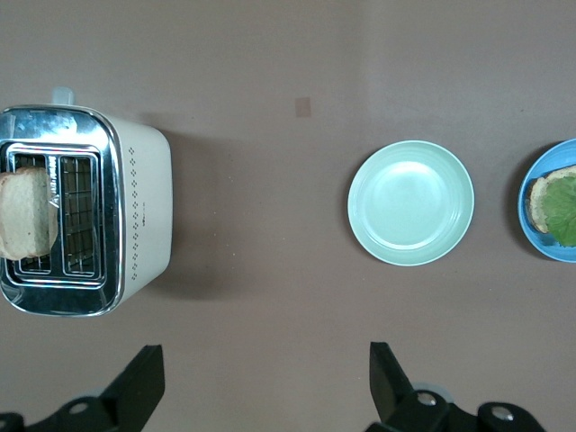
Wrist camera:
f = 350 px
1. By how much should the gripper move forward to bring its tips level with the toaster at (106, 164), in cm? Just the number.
23.4
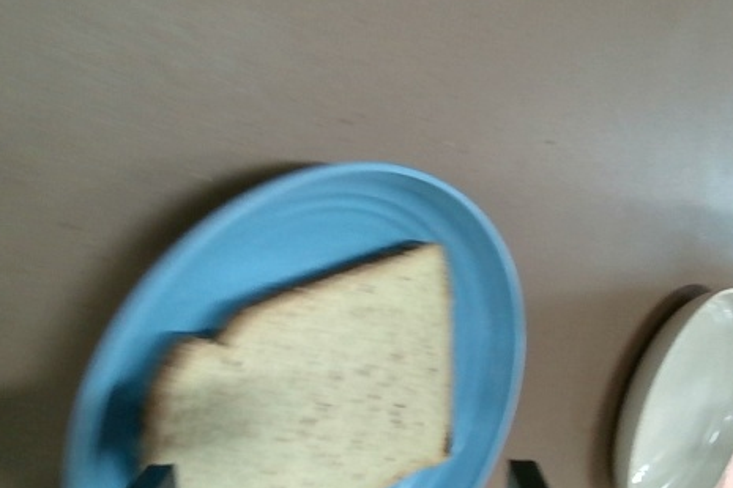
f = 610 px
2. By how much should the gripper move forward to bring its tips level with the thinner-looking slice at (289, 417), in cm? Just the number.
6.5
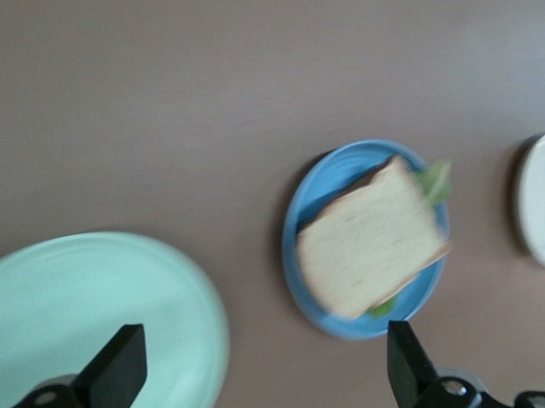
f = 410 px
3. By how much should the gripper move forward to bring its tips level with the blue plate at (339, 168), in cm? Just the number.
25.6
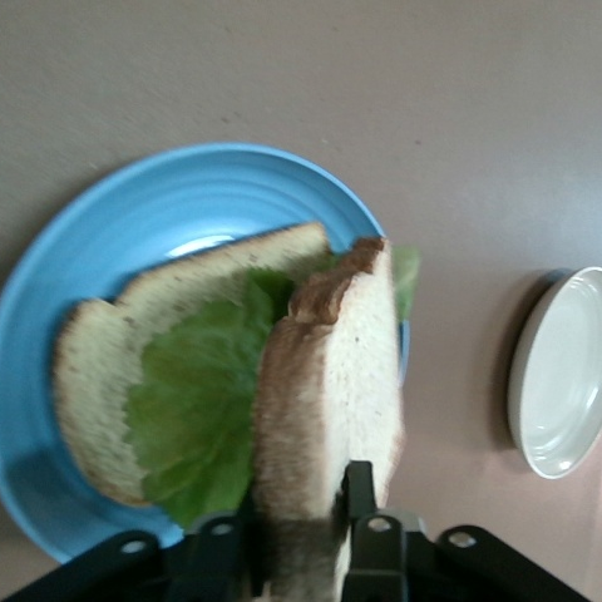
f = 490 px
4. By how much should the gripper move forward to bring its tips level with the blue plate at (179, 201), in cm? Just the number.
4.9
